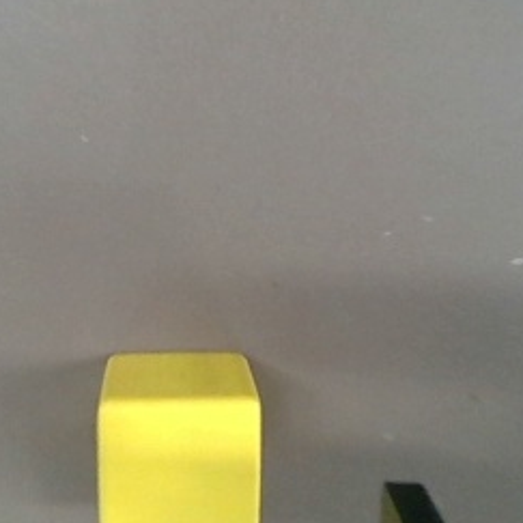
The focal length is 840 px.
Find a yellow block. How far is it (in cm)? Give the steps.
Pixel: (177, 412)
Opposite edges: (97, 454), (259, 454)
Apparent span = 259 - 97 = 162 px
Physical span ≈ 4.7 cm
Distance from the camera = focal length × physical span / apparent span = 840 × 4.7 / 162 = 24.4 cm
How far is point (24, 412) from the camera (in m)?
0.302
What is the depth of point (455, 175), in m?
0.293
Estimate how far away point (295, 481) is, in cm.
30.6
